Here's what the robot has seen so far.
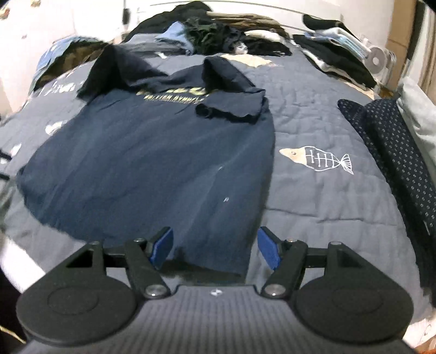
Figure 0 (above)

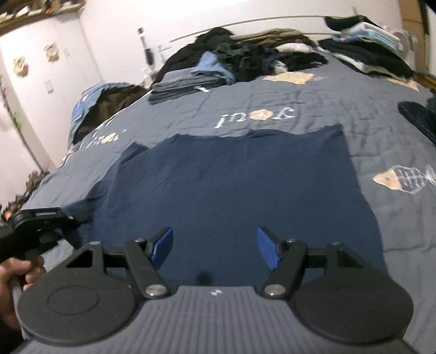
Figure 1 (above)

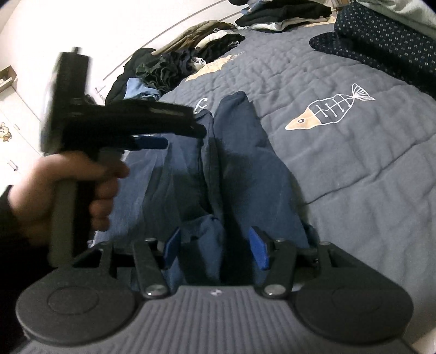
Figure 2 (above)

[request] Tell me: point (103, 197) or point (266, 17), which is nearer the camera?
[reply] Point (103, 197) is nearer.
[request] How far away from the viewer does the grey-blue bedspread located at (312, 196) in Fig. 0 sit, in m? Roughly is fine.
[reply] The camera is 0.25 meters from the grey-blue bedspread located at (312, 196) in Fig. 0.
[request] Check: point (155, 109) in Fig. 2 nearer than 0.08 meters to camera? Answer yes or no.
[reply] No.
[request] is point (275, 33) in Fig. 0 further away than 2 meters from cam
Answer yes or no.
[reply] No.
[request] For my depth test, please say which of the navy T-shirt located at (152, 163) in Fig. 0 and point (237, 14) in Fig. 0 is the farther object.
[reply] I'd go with point (237, 14) in Fig. 0.
